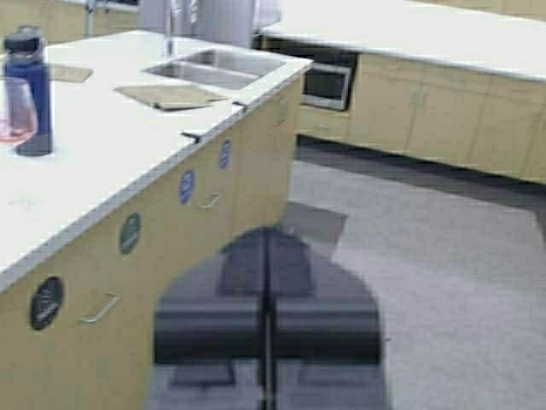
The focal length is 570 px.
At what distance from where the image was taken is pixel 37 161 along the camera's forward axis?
3.780ft

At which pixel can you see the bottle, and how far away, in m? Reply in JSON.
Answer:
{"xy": [43, 102], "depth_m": 1.146}

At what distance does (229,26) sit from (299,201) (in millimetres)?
1315

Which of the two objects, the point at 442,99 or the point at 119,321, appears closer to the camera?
the point at 119,321

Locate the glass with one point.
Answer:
[14,111]

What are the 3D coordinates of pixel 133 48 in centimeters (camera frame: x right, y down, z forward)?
(-57.9, -71.4, 231.2)

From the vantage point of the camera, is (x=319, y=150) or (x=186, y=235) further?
(x=319, y=150)

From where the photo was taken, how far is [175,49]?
2.460m

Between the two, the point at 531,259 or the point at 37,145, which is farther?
the point at 531,259

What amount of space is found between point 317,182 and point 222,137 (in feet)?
6.335

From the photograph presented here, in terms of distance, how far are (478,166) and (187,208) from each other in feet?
9.180

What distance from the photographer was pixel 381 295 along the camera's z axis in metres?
2.465

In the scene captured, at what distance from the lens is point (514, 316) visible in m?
2.427

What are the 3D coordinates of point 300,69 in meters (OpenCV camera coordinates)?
(0.111, -0.647, 2.390)

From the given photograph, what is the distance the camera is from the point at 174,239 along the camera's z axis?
149.8cm

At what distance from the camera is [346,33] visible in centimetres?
392.7

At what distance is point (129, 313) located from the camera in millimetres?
1321

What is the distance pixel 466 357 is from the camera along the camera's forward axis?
214.5cm

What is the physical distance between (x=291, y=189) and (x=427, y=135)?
1.087 meters
